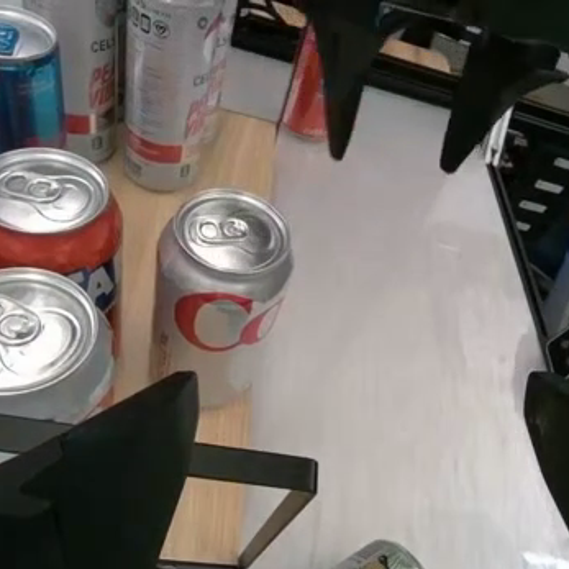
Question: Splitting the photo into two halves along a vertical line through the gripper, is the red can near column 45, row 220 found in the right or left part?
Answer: left

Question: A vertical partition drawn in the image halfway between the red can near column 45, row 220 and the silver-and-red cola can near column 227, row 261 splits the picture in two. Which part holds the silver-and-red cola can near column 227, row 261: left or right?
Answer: right

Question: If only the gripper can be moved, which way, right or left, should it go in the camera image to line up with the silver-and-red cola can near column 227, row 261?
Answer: left

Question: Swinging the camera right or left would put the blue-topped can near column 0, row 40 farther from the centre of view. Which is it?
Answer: right

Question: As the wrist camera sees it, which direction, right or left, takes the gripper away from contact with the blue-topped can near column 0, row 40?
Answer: right

